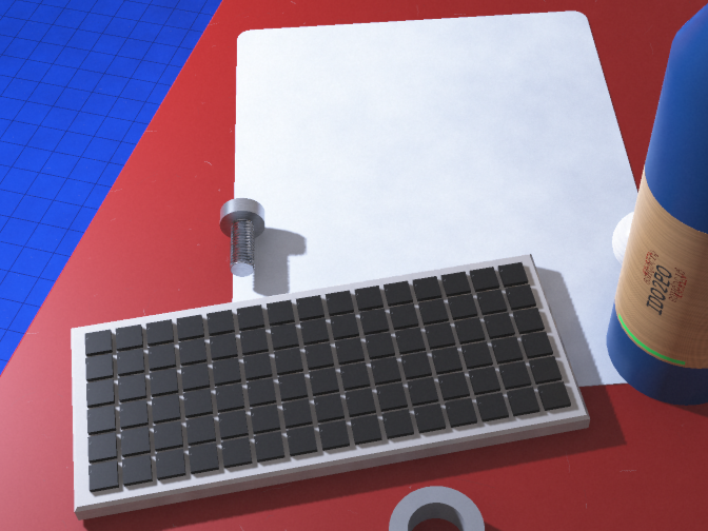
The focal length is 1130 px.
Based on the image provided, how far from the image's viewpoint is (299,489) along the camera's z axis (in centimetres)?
65.6

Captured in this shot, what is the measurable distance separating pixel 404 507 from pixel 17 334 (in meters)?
1.179

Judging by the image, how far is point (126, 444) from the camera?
66.0 cm

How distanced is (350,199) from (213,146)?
116 millimetres

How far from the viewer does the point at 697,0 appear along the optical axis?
0.925m

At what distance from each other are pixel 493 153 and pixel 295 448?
0.286 metres

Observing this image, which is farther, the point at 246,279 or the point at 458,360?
the point at 246,279

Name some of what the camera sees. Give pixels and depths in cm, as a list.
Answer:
- bolt (242, 232): 75.2 cm
- keyboard (315, 385): 68.0 cm

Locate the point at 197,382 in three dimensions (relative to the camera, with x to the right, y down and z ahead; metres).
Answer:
(-0.094, 0.071, 0.685)

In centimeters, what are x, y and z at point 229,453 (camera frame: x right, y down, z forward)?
(-7.2, 10.8, 65.3)

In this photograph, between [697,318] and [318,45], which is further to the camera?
[318,45]

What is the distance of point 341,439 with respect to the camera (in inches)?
25.80

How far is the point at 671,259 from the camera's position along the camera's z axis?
591mm

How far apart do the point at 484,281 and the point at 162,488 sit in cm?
23.8

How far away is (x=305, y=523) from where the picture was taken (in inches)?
25.29

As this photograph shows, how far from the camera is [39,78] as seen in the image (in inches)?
80.38

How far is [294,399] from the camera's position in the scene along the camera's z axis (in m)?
0.678
